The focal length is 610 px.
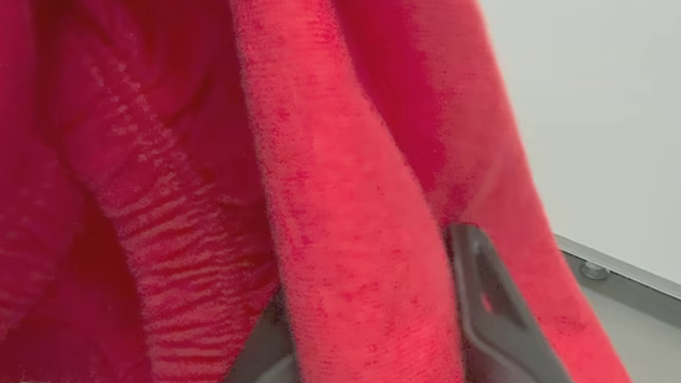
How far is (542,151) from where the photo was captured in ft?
2.107

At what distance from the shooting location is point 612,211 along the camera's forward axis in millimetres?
618

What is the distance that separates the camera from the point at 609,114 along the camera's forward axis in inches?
22.70

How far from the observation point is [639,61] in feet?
1.757

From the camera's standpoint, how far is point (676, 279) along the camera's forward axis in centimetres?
60.1

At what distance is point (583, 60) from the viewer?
0.571 metres

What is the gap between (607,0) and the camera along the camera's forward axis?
0.533 m

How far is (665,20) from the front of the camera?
0.506 m
